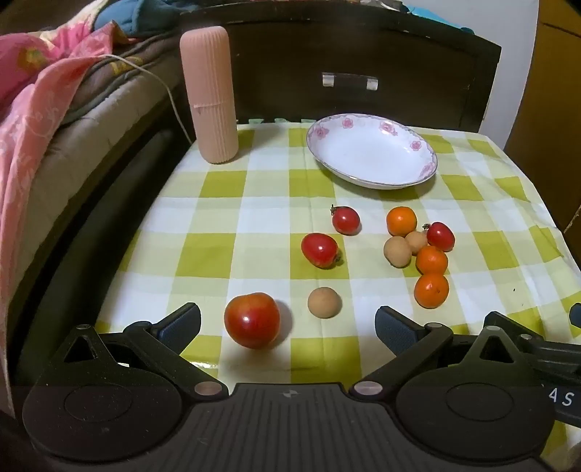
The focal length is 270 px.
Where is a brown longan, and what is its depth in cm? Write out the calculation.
Location: (324, 302)
Edges: (324, 287), (324, 318)
Size in pixels = 318 - 287 = 31 px
Actual size ≈ 2.6 cm
Distance = focal length × actual size / size in pixels = 270 × 2.6 / 31 = 22.6 cm
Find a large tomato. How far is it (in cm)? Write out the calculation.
Location: (252, 320)
Edges: (224, 320), (280, 320)
Size in pixels = 280 - 224 = 56 px
Actual size ≈ 4.1 cm
Distance = focal length × actual size / size in pixels = 270 × 4.1 / 56 = 19.8 cm
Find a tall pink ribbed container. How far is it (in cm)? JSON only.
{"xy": [210, 94], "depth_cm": 28.0}
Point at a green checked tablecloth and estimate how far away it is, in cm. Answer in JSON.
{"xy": [225, 217], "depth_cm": 29.8}
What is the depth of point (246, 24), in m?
0.32
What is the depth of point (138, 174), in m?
0.30
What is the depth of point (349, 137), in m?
0.39
